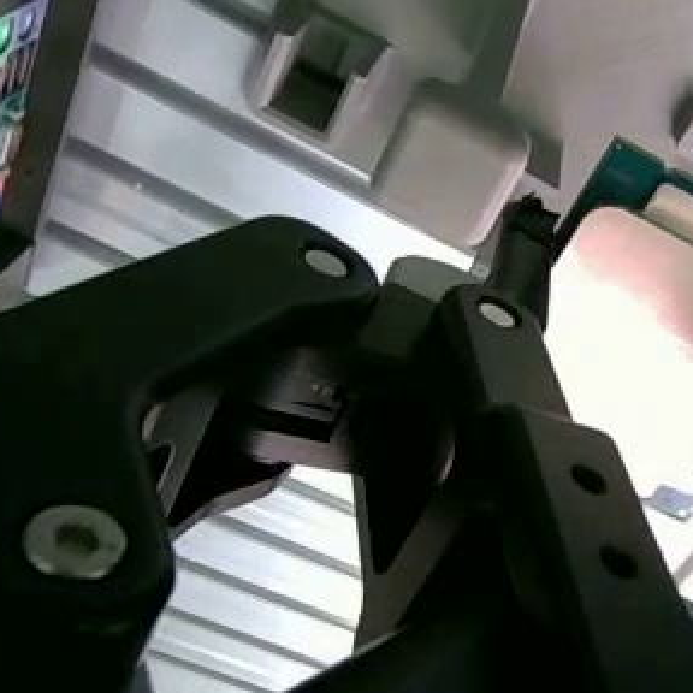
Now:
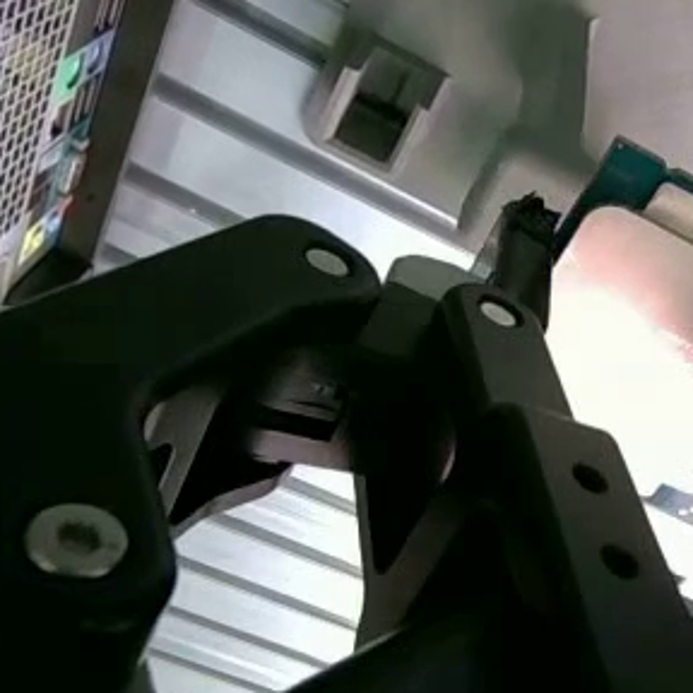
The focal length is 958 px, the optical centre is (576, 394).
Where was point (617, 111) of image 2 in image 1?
[561, 81]
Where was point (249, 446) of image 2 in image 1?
on the gripper
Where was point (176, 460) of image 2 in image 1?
on the gripper
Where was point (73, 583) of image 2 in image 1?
on the gripper
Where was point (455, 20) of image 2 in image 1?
out of view
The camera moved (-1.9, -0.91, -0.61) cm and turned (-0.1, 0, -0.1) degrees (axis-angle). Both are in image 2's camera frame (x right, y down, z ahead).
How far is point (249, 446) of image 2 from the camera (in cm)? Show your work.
Same point in image 1: it moves with the camera, so can't triangulate
Estimated depth: about 11.2 cm
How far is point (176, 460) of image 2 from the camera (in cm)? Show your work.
Same point in image 1: it moves with the camera, so can't triangulate
Estimated depth: about 9.5 cm
